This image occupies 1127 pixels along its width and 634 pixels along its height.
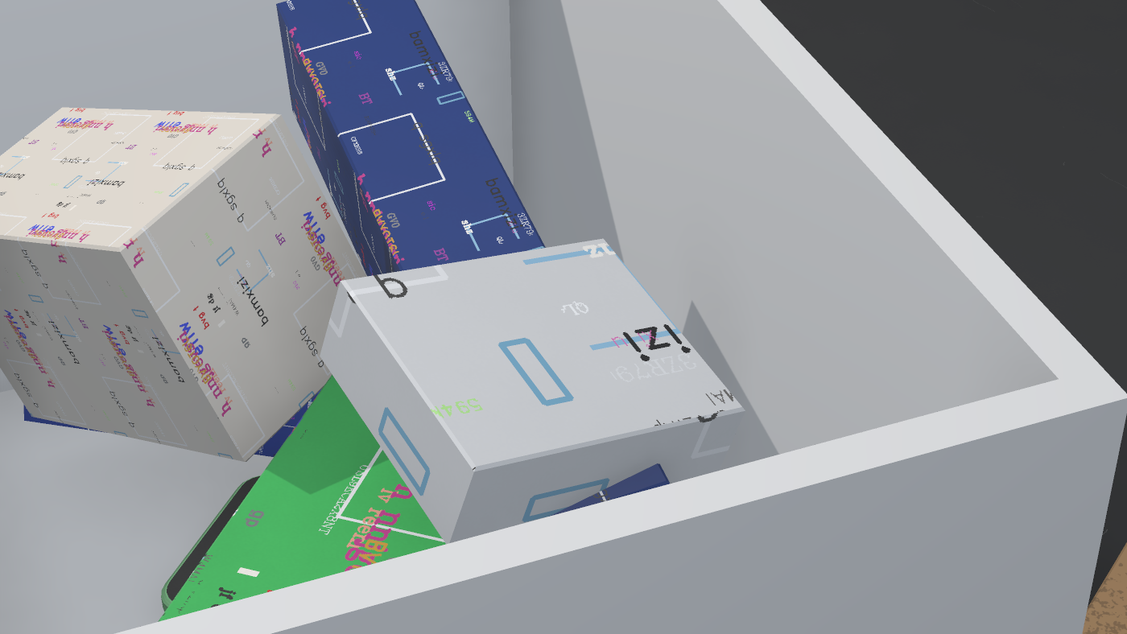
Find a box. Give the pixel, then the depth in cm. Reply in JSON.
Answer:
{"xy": [167, 275], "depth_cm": 57.9}

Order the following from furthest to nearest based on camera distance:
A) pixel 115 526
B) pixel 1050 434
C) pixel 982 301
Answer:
pixel 115 526 > pixel 982 301 > pixel 1050 434

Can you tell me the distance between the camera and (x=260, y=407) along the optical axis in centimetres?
60.5

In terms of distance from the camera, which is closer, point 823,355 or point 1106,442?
point 1106,442

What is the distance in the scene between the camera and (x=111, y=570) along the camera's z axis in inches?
29.19

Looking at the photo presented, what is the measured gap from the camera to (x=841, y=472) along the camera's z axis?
45.5 centimetres

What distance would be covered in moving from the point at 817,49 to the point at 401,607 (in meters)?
0.64

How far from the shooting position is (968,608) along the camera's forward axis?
0.50 metres

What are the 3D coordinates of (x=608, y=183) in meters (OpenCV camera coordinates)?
(0.015, -0.046, 0.740)

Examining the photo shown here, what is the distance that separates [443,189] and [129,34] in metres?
0.19

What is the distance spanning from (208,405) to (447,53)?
248 mm

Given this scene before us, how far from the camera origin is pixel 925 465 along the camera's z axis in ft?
1.51

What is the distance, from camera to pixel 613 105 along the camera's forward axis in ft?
2.35

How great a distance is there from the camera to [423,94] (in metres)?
0.64

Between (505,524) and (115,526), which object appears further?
(115,526)

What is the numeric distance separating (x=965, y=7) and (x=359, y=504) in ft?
1.89

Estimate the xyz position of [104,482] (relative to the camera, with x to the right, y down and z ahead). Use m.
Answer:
(-0.165, 0.059, 0.777)

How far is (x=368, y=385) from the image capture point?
0.55m
